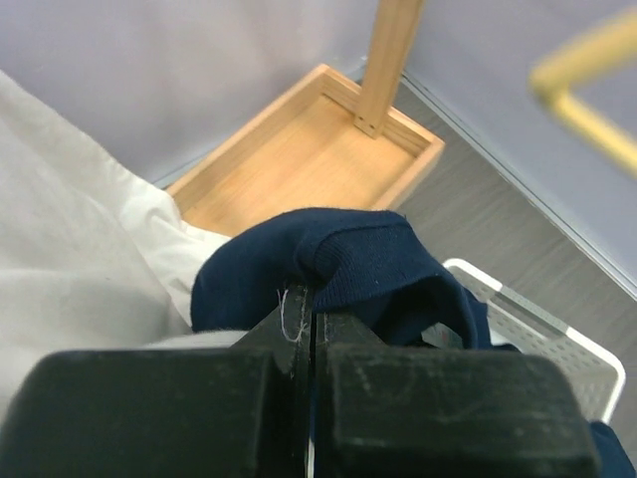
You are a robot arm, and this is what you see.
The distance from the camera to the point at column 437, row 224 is 0.554 metres.
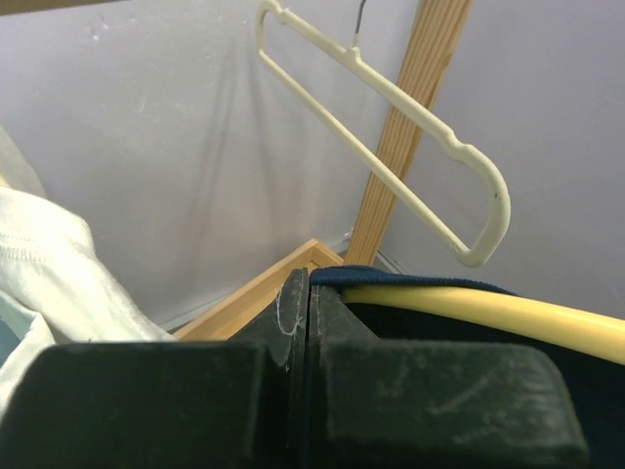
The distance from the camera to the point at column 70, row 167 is 0.426 metres.
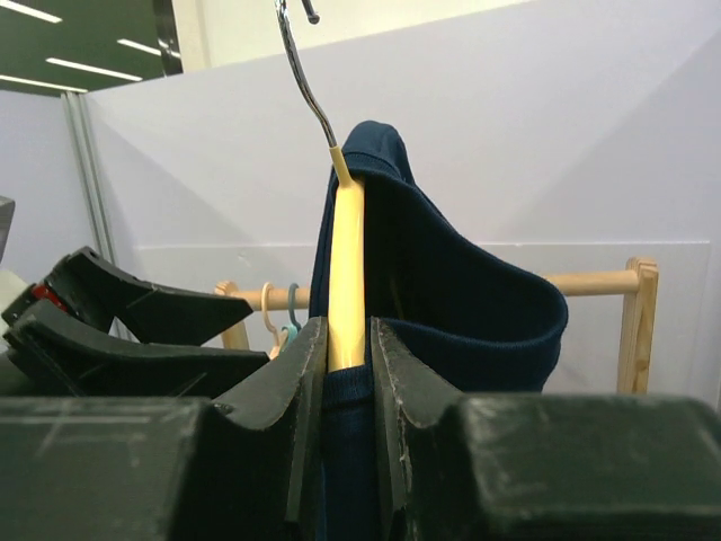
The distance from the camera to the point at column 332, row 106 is 0.767 metres.
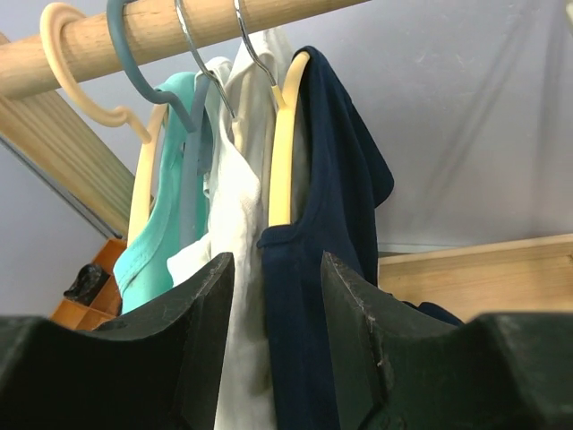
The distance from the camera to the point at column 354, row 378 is 0.083 metres.
